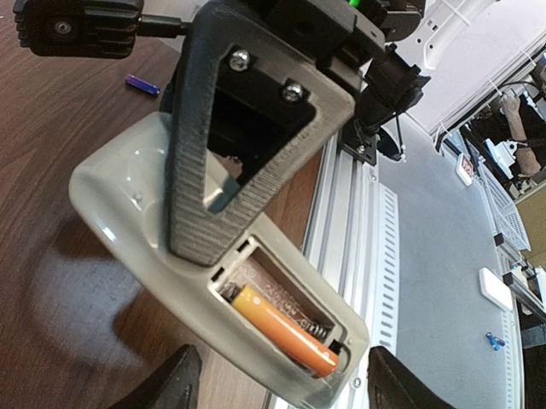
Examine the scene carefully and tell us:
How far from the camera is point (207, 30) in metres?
0.074

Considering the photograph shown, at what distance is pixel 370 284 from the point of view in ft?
0.981

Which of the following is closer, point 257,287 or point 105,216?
point 105,216

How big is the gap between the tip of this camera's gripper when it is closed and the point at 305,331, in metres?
0.015

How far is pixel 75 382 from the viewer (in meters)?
0.134

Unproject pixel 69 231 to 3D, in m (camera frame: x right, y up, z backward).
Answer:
(-0.161, -0.014, -0.179)

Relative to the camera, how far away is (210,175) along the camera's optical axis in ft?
0.289

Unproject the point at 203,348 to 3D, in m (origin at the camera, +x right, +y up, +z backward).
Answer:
(-0.056, -0.099, -0.191)

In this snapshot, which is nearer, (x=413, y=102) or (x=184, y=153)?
(x=184, y=153)

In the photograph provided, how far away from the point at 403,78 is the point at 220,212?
366mm

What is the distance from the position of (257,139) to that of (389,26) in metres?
0.140

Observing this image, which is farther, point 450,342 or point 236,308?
point 450,342

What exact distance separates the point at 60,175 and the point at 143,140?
182mm

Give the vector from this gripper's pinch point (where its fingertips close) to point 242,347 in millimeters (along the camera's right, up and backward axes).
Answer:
(-13, 9, 7)

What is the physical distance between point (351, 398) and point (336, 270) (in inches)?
5.09

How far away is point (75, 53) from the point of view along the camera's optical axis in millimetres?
88

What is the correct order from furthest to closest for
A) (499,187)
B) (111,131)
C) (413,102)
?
(499,187), (413,102), (111,131)

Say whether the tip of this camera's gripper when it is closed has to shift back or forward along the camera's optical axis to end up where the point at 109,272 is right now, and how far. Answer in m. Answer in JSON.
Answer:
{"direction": "forward", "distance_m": 0.090}

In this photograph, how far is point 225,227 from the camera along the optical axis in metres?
0.082

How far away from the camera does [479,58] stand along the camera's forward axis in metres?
0.475

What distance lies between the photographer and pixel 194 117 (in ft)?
0.253

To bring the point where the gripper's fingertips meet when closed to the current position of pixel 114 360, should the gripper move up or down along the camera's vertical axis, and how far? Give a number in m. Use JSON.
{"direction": "down", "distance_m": 0.047}

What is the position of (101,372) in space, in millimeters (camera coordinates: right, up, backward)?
(-120, -107, -146)

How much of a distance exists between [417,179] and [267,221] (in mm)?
461

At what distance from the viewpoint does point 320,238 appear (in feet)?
0.977

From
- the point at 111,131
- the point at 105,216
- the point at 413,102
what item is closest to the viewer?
the point at 105,216

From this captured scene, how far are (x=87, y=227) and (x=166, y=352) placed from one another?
112 millimetres
